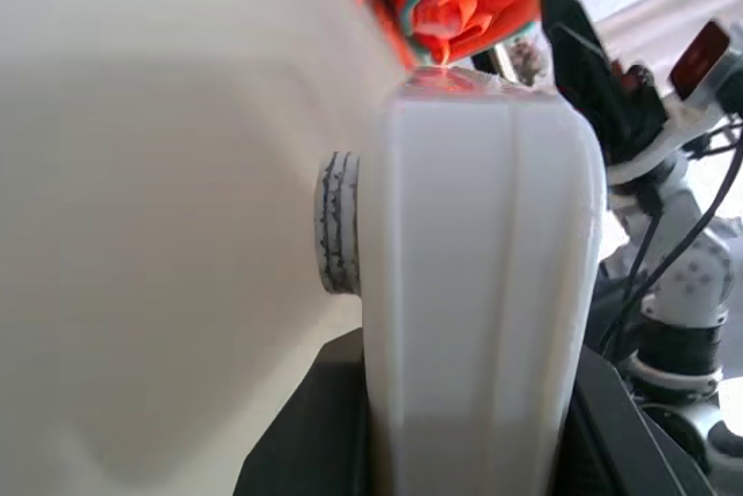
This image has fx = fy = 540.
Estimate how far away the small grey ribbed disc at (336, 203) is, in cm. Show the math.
Actual size: about 1.8 cm
Edge pixels: (336, 152), (338, 293)
Apparent size = sqrt((338 - 336)^2 + (293 - 152)^2) = 141 px
Distance = focal length * actual size / apparent size = 540 * 1.8 / 141 = 6.9 cm
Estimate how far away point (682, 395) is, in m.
0.389
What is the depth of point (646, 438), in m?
0.060
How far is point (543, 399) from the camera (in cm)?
6.1
